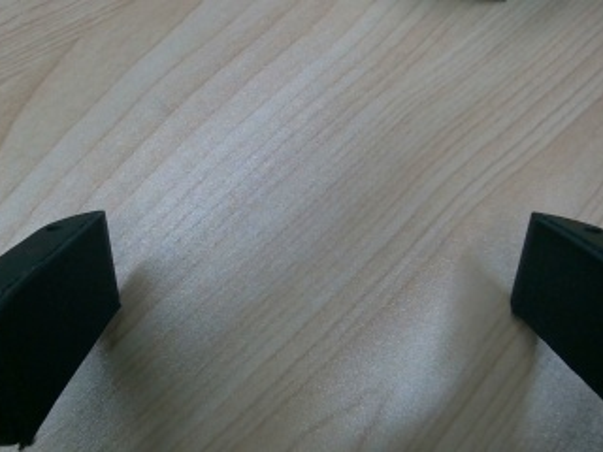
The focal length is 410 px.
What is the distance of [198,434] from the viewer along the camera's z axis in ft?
0.274

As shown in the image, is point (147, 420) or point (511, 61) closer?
point (147, 420)

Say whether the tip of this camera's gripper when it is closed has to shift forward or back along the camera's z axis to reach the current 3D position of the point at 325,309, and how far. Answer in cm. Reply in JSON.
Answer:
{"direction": "back", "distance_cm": 1.8}

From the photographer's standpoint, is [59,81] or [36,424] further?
[59,81]

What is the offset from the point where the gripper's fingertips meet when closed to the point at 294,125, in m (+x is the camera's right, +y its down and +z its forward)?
(-0.006, -0.036, 0.003)

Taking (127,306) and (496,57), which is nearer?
(127,306)

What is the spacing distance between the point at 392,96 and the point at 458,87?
0.068ft

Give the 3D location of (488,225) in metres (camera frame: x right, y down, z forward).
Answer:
(0.048, 0.000, 0.106)

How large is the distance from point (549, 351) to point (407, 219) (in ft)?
0.141

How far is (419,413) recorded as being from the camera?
88 mm

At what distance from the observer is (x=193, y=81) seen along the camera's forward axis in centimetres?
12.1

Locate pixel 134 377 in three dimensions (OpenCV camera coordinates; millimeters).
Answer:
(-36, 33, 87)

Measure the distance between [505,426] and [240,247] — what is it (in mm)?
70

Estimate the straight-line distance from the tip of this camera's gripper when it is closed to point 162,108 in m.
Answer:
0.061

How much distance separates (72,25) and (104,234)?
3.61 inches

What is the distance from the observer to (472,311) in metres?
0.097

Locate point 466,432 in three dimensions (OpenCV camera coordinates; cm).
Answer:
(3.4, 4.3, 8.7)

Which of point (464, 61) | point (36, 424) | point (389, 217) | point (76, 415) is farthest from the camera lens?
point (464, 61)

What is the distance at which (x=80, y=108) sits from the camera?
0.115 meters

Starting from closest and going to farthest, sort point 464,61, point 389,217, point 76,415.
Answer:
point 76,415, point 389,217, point 464,61

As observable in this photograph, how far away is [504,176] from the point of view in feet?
0.370

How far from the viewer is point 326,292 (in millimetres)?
97

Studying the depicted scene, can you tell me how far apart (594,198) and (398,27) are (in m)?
0.077

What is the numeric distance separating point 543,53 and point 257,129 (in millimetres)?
94

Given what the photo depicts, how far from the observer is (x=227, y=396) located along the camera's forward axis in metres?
0.087

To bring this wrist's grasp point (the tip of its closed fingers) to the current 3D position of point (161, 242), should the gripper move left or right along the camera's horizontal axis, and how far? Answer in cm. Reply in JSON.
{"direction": "left", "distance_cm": 3.9}

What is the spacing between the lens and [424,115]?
0.120 m
